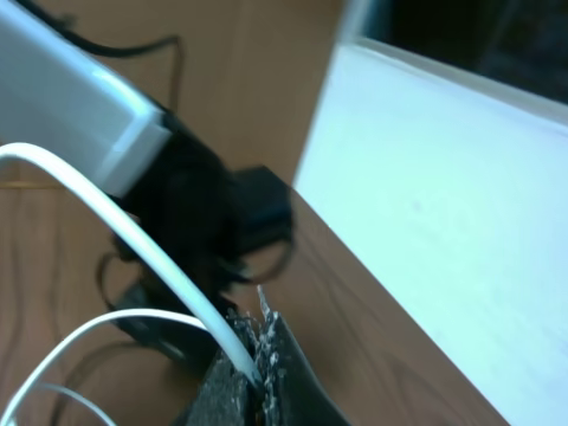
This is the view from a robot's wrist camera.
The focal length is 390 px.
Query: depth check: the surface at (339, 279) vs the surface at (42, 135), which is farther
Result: the surface at (339, 279)
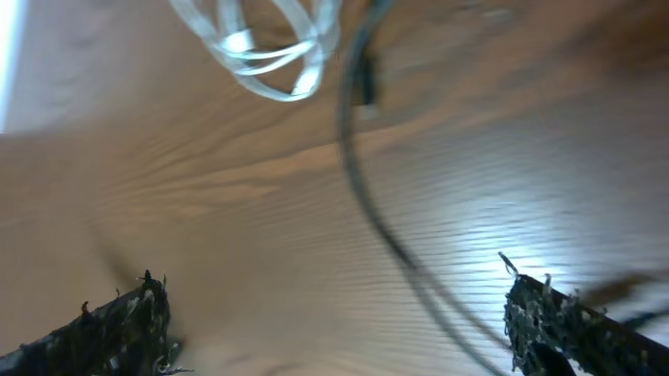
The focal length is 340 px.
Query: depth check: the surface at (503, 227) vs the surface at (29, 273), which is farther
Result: the surface at (29, 273)
